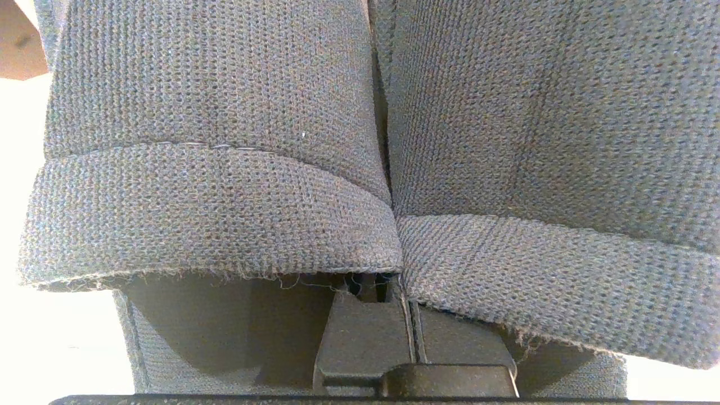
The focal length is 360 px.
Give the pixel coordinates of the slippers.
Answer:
(214,168)

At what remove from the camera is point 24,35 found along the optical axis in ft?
2.911
